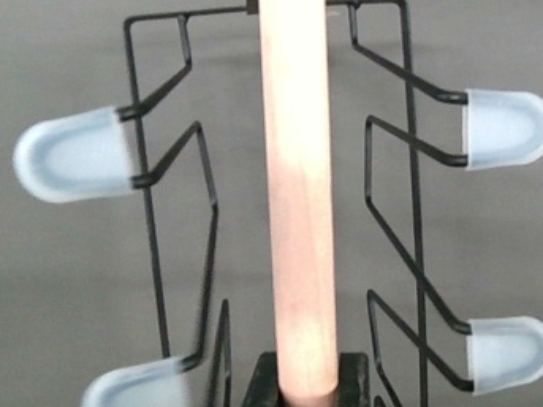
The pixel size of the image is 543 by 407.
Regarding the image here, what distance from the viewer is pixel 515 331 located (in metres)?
0.163

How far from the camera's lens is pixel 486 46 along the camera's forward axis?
1.189ft

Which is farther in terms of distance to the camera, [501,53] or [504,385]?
[501,53]

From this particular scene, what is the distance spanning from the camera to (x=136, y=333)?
0.400m

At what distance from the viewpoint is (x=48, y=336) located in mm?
400

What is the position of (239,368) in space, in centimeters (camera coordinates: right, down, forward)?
(-1.9, 10.6, 40.6)

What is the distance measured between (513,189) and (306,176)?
0.293 metres

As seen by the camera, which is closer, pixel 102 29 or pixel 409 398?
pixel 102 29

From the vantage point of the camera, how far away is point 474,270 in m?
0.392

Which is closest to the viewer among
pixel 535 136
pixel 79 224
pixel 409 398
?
pixel 535 136

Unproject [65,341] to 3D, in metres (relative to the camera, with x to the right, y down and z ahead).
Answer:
(-0.125, 0.085, 0.400)

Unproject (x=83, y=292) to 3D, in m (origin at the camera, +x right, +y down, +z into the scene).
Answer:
(-0.113, 0.054, 0.394)

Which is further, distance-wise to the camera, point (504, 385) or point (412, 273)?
point (412, 273)

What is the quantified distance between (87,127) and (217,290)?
0.817ft

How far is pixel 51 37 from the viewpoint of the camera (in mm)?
363

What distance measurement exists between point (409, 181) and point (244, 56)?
12.7 cm

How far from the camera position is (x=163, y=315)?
0.396 meters

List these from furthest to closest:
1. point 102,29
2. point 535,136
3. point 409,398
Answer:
point 409,398
point 102,29
point 535,136

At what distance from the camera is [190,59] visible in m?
0.361

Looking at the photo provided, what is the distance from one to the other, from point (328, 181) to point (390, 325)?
11.39 inches

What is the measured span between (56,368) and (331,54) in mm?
258

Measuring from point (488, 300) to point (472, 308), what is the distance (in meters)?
0.012

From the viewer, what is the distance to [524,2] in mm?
357
